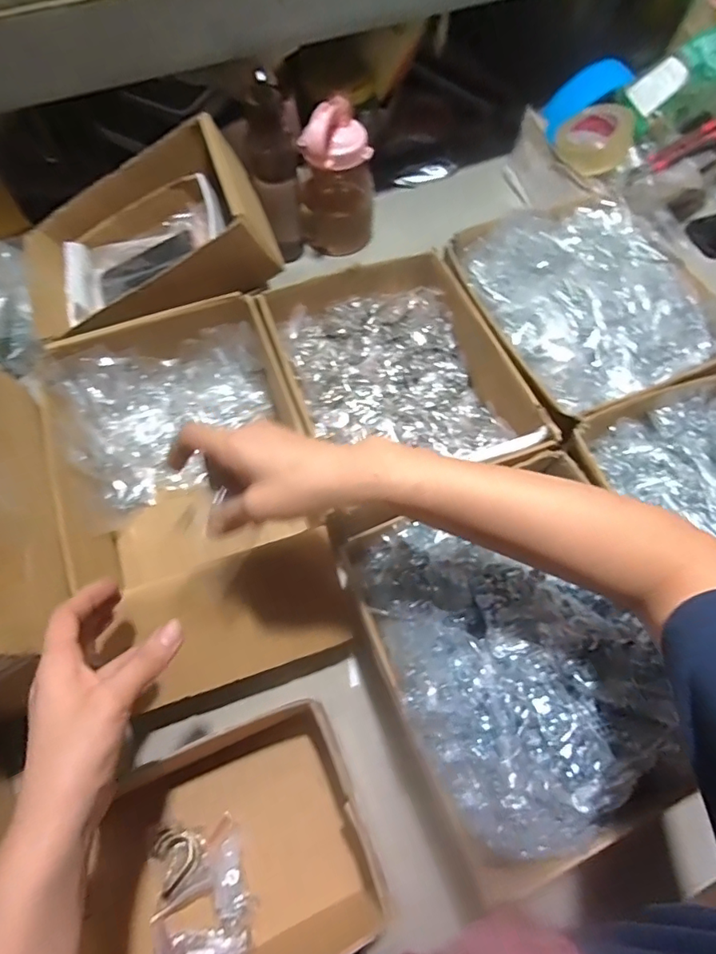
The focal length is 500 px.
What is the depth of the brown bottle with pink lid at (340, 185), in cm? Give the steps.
Edges: (333, 96), (342, 256)
True size ≈ 23.7 cm
Size in the image = √((342 − 333)² + (256 − 96)²) = 160 px
Depth = focal length × true size / size in the image = 500 × 23.7 / 160 = 74.1 cm
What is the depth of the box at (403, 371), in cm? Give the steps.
Edges: (258, 300), (557, 440)
True size ≈ 40.5 cm
Size in the image = √((557 − 258)² + (440 − 300)²) = 330 px
Depth = focal length × true size / size in the image = 500 × 40.5 / 330 = 61.4 cm
